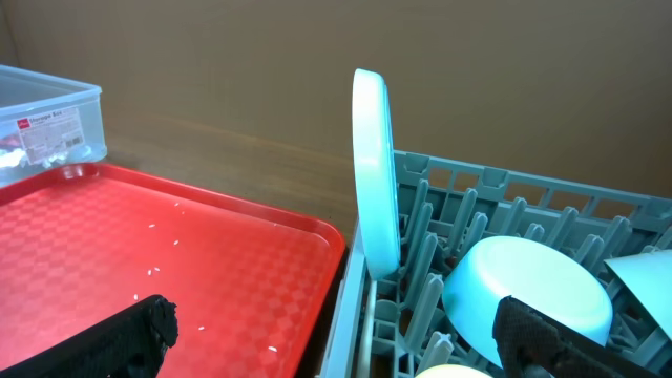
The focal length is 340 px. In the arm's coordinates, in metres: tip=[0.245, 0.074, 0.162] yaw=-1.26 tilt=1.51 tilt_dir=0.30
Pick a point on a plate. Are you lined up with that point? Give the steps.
Plate: at (375, 169)
Spot straight below the gripper: below the image
Gap right in the image ~ 0.023 m
Gap up in the image ~ 0.100 m
Image right, in the arm's axes = (cos(yaw), sin(yaw)) = (cos(-1.26), sin(-1.26)) = (0.306, -0.952)
Image up, in the arm's axes = (-sin(yaw), cos(yaw)) = (0.952, 0.306)
Move = gap right * image right + gap up * image up = 0.023 * (0.306, -0.952) + 0.100 * (0.952, 0.306) = (0.102, 0.009) m
New position = tip + move = (0.245, 0.074) + (0.102, 0.009) = (0.347, 0.083) m
Length of the move = sqrt(0.102**2 + 0.009**2) = 0.102 m
Lined up (within 0.02 m)? 0.102 >= 0.02, so no
